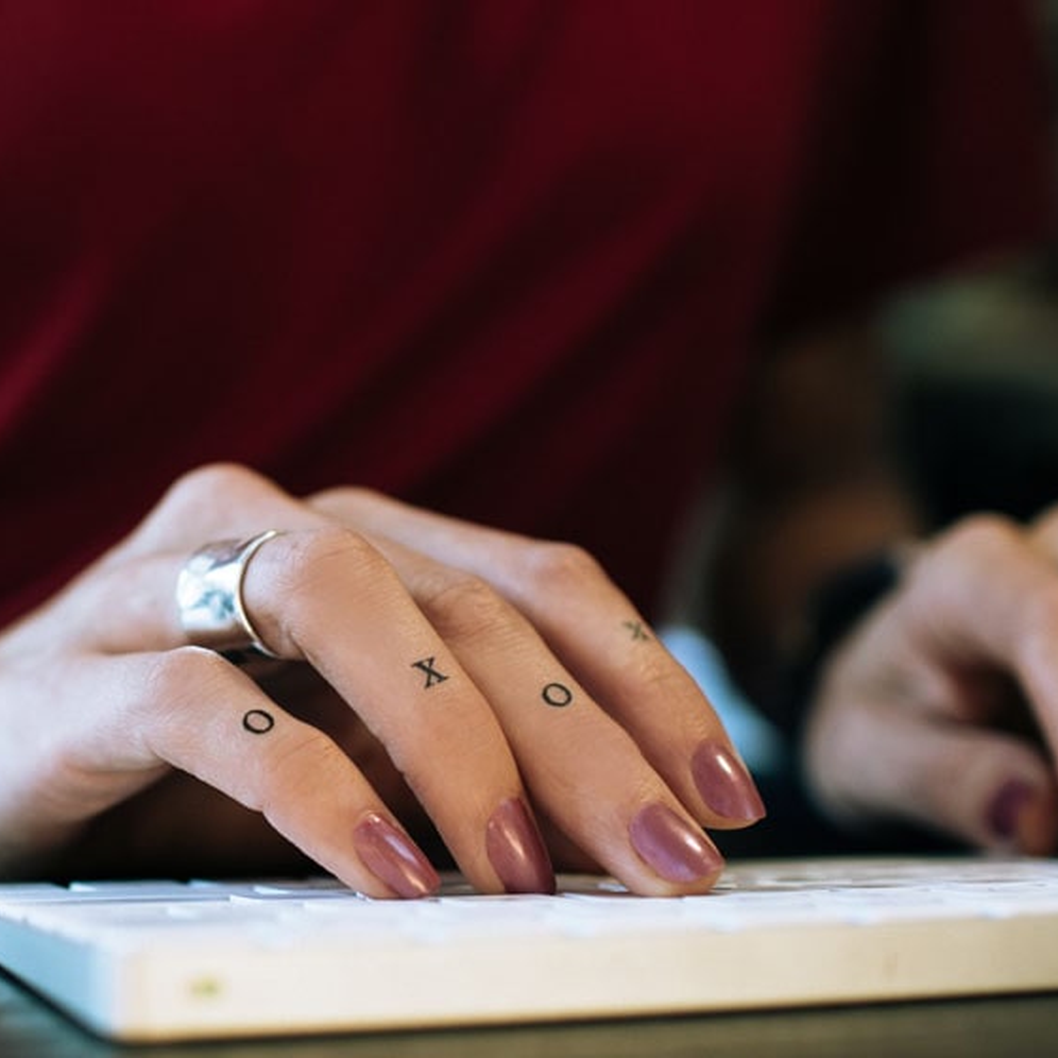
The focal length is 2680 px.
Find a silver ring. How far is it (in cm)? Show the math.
Location: (220, 596)
Edge pixels: (216, 648), (223, 541)
Apparent span = √((223 - 216)² + (648 - 541)²) = 107 px
True span ≈ 2.2 cm
Distance from the camera = focal length · true span / apparent span = 2680 · 2.2 / 107 = 55.1 cm
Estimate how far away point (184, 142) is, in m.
0.795
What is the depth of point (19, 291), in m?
0.822
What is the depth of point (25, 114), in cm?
78.4
